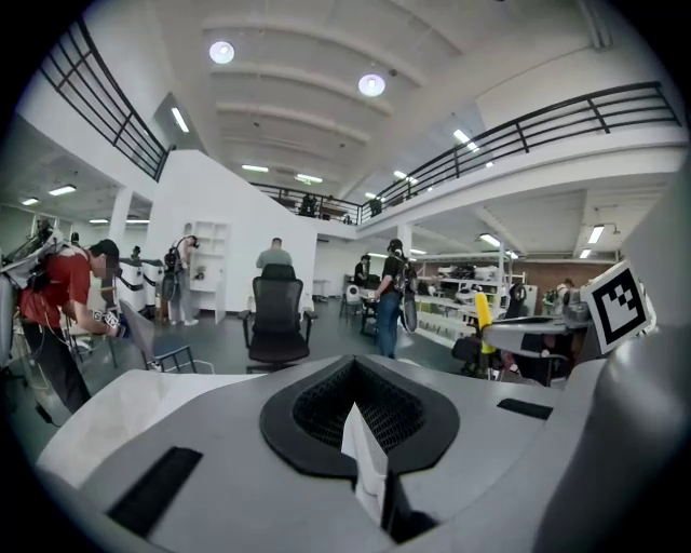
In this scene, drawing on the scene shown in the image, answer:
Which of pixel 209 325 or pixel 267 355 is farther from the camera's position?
pixel 209 325

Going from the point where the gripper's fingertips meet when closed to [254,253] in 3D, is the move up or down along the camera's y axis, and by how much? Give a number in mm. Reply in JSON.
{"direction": "up", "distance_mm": 501}

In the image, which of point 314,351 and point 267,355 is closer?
point 267,355

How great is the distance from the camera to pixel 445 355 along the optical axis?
2131 mm

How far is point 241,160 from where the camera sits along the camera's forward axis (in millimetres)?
5139

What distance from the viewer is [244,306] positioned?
294.6 cm

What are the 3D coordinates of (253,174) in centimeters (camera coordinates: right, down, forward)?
(-445.2, -460.8, 609.1)

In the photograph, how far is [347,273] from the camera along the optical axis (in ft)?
19.647

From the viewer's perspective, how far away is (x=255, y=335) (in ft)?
4.384

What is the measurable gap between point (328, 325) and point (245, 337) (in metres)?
2.114

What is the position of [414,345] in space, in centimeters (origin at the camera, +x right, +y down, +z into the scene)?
(107.3, 119.0, 255.3)

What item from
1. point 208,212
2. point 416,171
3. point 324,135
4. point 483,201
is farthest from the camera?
point 324,135

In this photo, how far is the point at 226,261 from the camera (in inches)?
107.99

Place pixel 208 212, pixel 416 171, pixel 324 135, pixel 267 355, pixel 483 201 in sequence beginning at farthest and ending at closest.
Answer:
pixel 324 135 > pixel 416 171 > pixel 208 212 > pixel 483 201 > pixel 267 355

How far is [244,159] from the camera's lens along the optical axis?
5.117m

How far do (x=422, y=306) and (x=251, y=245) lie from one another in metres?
4.067

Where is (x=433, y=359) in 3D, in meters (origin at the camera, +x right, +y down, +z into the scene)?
(1.181, 1.202, 2.042)

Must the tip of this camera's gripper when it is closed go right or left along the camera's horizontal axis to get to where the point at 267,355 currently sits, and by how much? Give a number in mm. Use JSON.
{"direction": "left", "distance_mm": 623}

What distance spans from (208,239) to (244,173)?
18.148 ft

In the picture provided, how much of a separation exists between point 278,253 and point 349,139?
192.92 inches

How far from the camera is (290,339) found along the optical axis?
4.592 ft

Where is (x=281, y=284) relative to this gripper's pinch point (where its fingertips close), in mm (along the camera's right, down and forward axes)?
(-712, 41, 1463)

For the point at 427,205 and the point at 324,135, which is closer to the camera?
the point at 427,205

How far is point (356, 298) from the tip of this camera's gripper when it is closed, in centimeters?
340.9

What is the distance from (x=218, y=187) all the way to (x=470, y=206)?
15.260 feet

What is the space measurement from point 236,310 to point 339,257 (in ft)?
12.403

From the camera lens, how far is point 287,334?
150.8 centimetres
